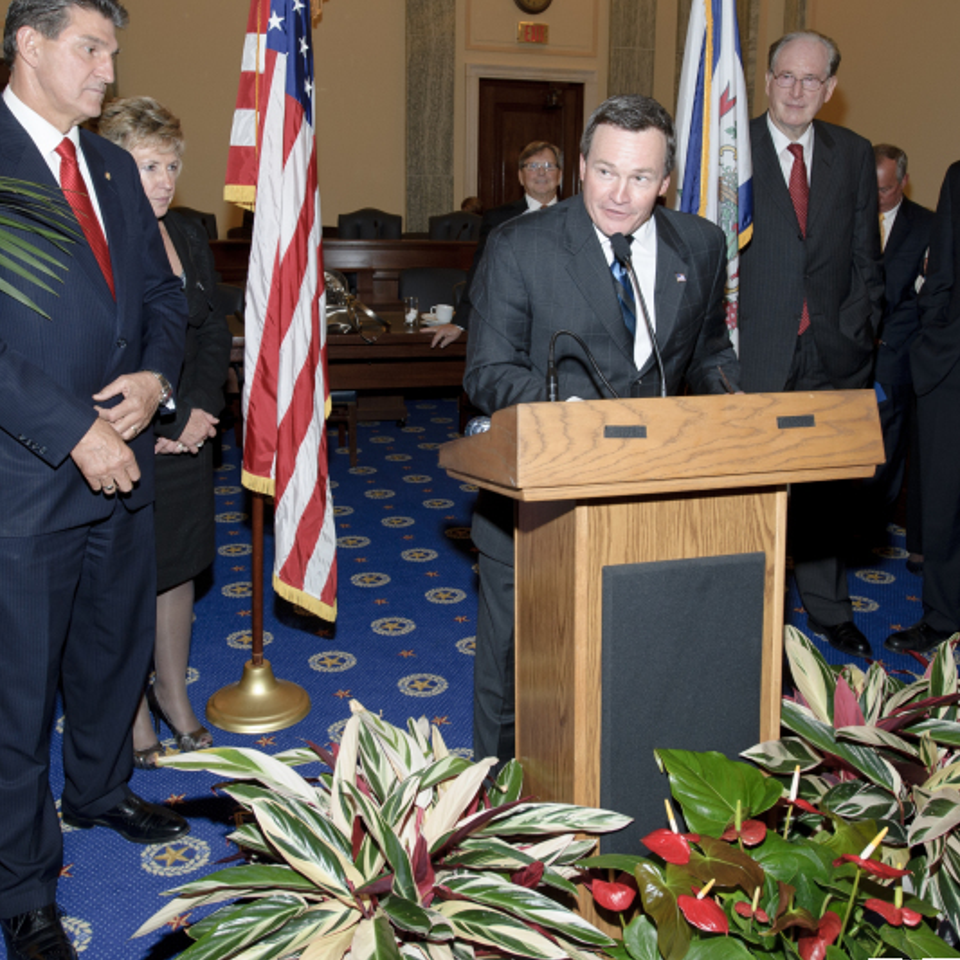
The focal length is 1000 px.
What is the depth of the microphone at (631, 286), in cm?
181.5
